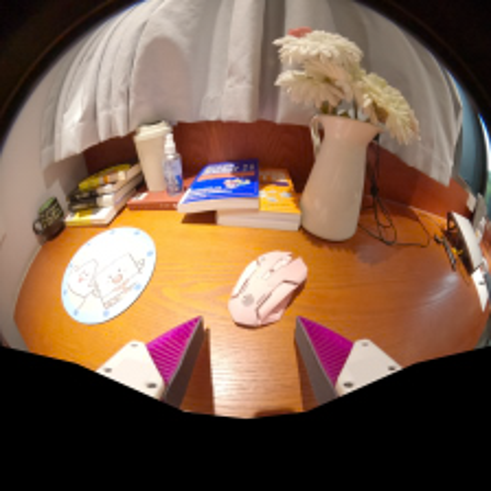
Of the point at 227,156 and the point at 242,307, the point at 227,156 is higher.
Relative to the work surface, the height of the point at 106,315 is 0cm.
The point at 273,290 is 3cm above the work surface.
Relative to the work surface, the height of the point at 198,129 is 15cm.
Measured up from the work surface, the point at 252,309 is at 3cm.
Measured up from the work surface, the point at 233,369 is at 0cm.
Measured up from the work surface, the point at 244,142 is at 11cm.
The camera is 21cm above the work surface.
